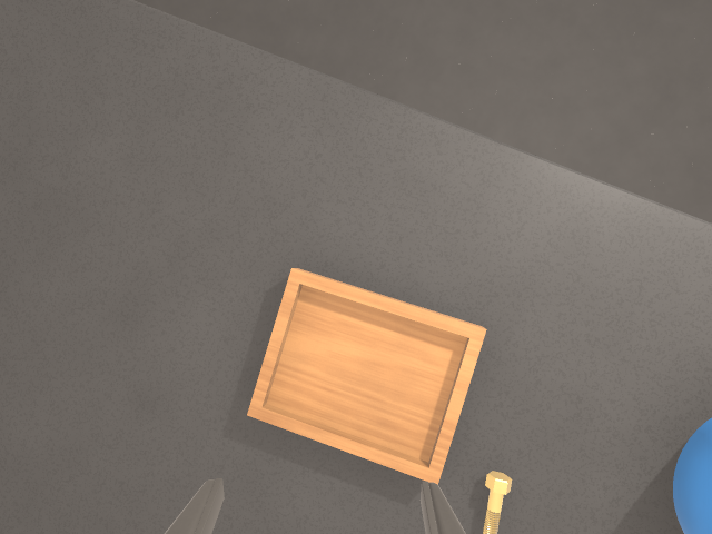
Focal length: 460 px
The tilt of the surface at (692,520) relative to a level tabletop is 82°.
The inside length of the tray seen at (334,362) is 4.1 inches.
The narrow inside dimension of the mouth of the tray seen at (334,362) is 3.1 inches.
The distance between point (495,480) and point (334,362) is 4.5 inches.
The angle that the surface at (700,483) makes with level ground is 83°.
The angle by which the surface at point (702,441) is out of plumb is 11°.
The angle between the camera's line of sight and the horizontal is 82°.
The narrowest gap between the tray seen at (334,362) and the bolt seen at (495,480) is 1.0 inches.
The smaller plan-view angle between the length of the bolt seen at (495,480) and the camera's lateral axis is 80°.
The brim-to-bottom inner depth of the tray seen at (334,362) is 0.3 inches.
